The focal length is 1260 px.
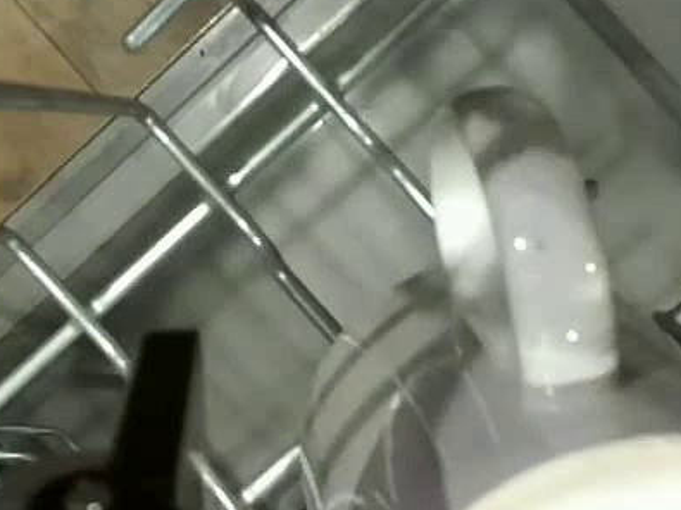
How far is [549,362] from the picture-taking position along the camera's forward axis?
18.8 cm

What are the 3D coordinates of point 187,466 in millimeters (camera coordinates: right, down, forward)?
(-16, 21, 127)

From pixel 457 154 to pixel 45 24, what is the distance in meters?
0.719

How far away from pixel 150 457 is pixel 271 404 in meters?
0.569

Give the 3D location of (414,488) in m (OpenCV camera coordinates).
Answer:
(0.011, 0.036, 0.193)

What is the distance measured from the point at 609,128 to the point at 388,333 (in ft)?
1.478

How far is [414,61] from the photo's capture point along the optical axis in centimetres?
66.0

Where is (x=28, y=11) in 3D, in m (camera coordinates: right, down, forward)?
(-0.216, -0.169, 0.871)

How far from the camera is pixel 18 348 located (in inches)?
26.55

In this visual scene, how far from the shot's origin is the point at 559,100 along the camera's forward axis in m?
0.663

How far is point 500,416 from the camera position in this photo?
0.621 feet

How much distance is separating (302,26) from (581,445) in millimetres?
474

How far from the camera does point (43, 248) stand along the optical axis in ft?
2.132

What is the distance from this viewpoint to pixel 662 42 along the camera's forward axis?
65.8 centimetres

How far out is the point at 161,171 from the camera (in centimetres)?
64.0

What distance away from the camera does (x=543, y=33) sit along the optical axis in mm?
658
